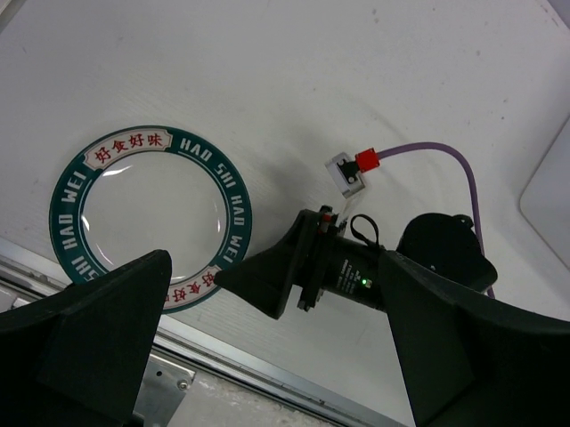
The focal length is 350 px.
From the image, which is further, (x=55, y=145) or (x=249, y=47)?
(x=249, y=47)

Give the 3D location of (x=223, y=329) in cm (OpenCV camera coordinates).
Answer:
(-7.6, 13.4, 41.8)

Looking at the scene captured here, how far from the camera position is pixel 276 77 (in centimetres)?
40.7

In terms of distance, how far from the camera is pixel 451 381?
8.5cm

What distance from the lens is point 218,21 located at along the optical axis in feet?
1.241

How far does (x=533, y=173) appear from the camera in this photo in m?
0.558

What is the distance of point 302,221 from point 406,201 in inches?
9.67

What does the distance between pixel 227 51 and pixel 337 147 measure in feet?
0.560

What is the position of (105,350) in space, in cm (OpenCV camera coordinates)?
(-5.1, 3.7, 9.7)

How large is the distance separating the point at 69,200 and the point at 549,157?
0.680 metres

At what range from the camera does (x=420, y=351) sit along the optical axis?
0.105m

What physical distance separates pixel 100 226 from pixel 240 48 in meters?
0.247

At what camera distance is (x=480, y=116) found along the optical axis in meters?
0.510

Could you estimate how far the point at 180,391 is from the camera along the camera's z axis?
388 mm

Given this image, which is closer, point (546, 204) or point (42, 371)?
point (42, 371)

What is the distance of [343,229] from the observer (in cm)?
34.7
